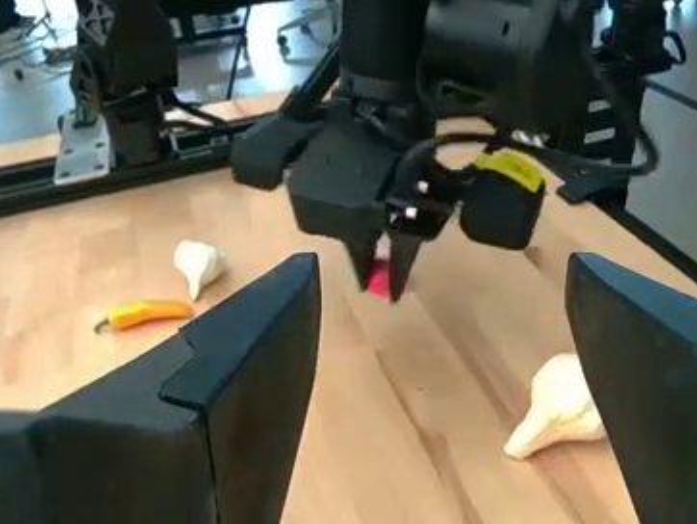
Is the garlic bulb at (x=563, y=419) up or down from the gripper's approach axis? In the gripper's own frame, pointing straight at the garlic bulb at (x=563, y=419) requires the gripper to move down.
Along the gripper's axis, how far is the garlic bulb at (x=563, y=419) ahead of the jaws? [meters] Along where the gripper points, the separation between its tips and the garlic bulb at (x=563, y=419) is 0.163m.
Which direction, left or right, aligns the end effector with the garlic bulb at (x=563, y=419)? Relative to the end effector, the garlic bulb at (x=563, y=419) falls on the right.
